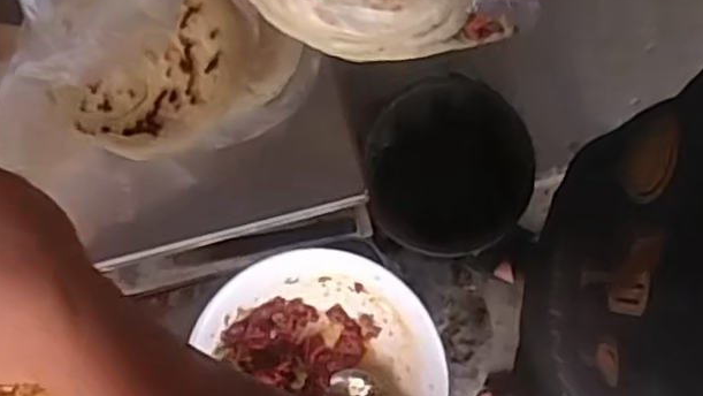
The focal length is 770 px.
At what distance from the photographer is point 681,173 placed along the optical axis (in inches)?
14.24

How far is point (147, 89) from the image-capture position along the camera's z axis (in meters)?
0.458

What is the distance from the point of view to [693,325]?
29.4 cm

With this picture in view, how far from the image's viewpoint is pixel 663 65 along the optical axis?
1.353 m

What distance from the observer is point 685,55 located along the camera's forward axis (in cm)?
134.6

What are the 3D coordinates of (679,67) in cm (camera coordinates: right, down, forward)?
(60.3, -23.9, 135.2)

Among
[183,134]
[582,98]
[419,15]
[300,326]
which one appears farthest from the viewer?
[582,98]

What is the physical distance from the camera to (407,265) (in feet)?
3.709

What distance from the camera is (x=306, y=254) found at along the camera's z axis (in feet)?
2.268

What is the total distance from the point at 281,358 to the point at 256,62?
32.7 centimetres

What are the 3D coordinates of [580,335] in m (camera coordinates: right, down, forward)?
(0.133, 0.079, 0.444)

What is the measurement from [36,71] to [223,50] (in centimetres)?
10.1

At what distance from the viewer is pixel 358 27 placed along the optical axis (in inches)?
13.00

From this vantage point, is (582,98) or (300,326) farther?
(582,98)

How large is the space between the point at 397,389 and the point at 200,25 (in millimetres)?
392

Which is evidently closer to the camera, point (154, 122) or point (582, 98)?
point (154, 122)

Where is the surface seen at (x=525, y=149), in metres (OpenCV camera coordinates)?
(0.249, -0.070, 1.078)

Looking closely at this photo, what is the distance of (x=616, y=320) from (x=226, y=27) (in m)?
0.272

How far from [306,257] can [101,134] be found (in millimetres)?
266

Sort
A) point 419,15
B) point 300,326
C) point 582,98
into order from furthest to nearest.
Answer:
1. point 582,98
2. point 300,326
3. point 419,15

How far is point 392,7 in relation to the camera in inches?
12.69

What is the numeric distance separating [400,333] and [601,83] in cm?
84.2

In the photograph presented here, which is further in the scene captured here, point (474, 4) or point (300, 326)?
point (300, 326)
